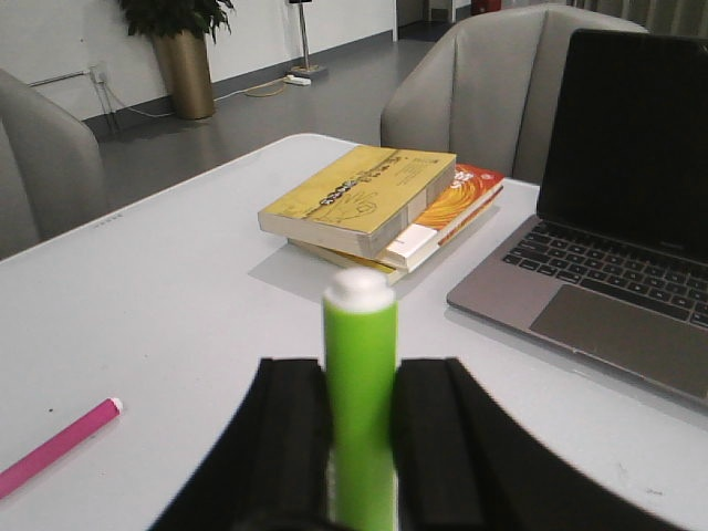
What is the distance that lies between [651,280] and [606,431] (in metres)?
0.196

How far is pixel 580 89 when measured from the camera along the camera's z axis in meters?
0.565

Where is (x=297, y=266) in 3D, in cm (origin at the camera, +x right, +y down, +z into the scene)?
(-5.9, 1.5, 59.8)

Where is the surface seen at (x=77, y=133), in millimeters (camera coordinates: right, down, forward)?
(-491, -215, 990)

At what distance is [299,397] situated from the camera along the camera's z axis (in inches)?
3.94

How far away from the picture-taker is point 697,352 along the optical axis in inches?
17.29

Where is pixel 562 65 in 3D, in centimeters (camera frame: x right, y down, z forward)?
(35.8, -31.6, 92.9)

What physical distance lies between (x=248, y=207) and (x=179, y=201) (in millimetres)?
105

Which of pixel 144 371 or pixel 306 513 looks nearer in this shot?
pixel 306 513

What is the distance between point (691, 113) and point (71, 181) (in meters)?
0.973

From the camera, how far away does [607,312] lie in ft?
1.594

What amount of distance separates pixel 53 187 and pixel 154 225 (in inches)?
17.49

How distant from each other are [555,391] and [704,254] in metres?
0.248

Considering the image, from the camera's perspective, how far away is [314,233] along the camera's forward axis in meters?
0.554

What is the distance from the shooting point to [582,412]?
407 millimetres

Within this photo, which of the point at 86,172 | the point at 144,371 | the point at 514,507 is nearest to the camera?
the point at 514,507

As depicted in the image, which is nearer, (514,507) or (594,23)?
(514,507)

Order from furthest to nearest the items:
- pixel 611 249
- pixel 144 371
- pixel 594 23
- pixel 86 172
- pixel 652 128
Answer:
pixel 86 172
pixel 594 23
pixel 611 249
pixel 652 128
pixel 144 371

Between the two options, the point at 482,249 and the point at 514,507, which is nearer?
the point at 514,507

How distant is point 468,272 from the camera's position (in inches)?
22.26

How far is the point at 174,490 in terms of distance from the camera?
373 mm

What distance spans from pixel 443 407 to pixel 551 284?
1.513ft

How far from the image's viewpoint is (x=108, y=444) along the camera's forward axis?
0.408 meters
